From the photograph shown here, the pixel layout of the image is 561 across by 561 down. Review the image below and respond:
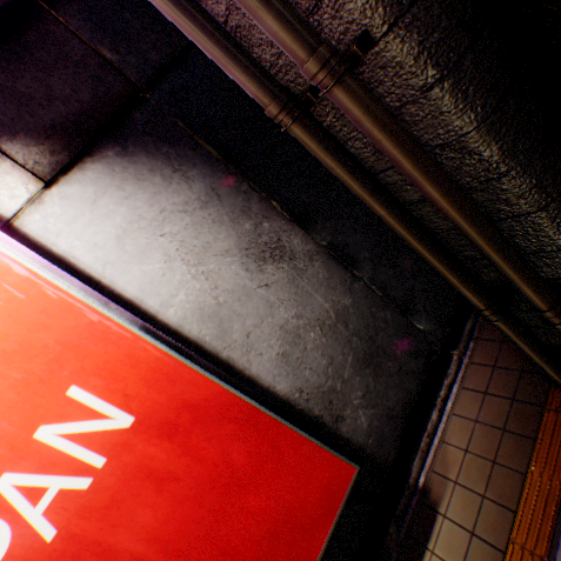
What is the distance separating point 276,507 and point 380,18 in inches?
139

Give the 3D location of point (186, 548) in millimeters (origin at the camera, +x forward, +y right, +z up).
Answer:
(2877, -654, -1884)

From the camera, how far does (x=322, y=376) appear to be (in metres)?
4.18

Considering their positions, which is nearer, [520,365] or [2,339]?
[2,339]

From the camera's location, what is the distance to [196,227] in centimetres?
368

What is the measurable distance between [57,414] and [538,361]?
4.06m

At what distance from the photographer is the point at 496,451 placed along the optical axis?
12.9 feet

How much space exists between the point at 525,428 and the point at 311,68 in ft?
13.1

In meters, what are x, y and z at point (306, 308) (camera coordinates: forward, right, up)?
(4.14, 0.29, -0.29)

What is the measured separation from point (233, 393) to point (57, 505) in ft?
4.11

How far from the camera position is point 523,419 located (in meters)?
3.88

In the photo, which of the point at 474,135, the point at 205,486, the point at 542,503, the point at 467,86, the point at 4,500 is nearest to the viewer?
the point at 467,86

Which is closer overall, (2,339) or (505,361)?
(2,339)

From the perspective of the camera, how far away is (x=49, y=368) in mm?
2571

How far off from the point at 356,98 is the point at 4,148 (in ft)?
9.13

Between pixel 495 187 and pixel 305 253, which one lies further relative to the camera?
pixel 305 253

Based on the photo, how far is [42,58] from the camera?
3162 mm

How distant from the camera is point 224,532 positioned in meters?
2.99

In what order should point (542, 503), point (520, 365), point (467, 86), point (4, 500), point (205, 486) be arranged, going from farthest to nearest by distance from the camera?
point (520, 365), point (542, 503), point (205, 486), point (4, 500), point (467, 86)

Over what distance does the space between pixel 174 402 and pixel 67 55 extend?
3.05 meters

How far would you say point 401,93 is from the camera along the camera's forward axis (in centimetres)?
227

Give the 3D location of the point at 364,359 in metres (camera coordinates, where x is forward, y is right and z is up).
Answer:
(4.42, 0.99, -0.90)

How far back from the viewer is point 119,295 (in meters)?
3.37
